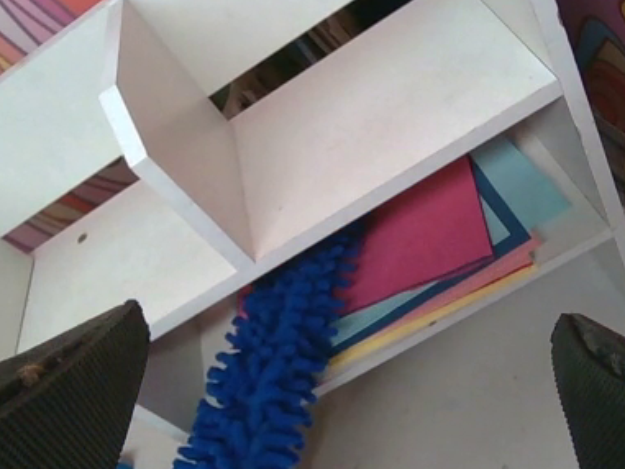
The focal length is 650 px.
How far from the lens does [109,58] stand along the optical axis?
0.333m

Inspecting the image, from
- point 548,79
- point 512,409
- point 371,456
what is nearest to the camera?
point 548,79

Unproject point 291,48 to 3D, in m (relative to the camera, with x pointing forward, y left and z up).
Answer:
(0.567, 0.018, 0.161)

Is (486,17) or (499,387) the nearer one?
(486,17)

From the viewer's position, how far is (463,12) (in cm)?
39.1

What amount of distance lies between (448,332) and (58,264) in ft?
1.046

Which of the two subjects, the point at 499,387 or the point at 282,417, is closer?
the point at 282,417

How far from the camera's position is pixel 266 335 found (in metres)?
0.431

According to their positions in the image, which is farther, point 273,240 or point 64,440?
point 273,240

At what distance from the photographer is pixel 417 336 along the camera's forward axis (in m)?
0.430

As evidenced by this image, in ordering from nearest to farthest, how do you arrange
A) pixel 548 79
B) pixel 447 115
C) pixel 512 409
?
pixel 548 79, pixel 447 115, pixel 512 409

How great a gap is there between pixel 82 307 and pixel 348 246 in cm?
18.3

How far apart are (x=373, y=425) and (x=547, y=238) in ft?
0.760

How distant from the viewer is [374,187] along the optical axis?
34.1cm

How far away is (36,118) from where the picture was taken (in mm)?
424

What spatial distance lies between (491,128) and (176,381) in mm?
287

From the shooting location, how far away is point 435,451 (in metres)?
0.502

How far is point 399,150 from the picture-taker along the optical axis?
34.8 cm

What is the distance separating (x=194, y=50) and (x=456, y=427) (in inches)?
13.38

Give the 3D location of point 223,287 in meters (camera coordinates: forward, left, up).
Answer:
(0.366, 0.049, -0.030)

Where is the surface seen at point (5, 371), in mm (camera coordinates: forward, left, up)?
(104, 48, -22)

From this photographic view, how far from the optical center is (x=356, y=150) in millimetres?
368

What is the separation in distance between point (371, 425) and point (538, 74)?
337 millimetres
